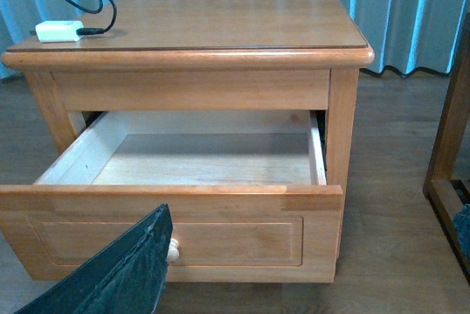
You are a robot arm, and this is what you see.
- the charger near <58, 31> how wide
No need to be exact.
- 3 centimeters
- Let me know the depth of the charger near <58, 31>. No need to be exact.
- 46 centimeters
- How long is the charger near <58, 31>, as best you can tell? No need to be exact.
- 5 centimeters
